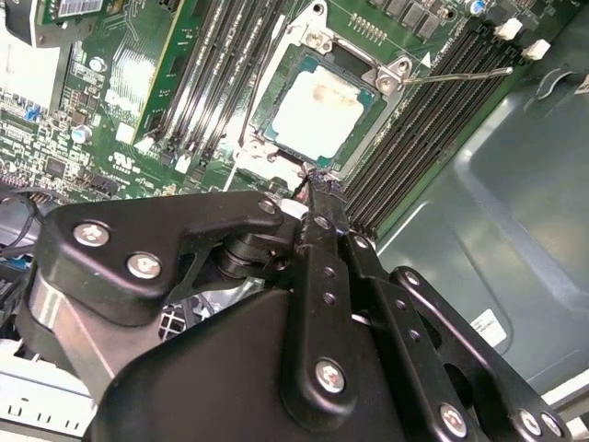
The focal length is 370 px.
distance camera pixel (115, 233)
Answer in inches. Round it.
That's 3 inches.
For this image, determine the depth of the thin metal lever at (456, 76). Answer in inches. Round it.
Its depth is about 8 inches.
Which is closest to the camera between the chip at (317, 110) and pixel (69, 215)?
Pixel (69, 215), by the look of it.
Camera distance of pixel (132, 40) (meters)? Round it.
Around 0.19 meters.
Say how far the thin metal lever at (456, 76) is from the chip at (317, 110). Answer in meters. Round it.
roughly 0.08 meters
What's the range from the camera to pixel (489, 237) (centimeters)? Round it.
Roughly 18 centimeters.
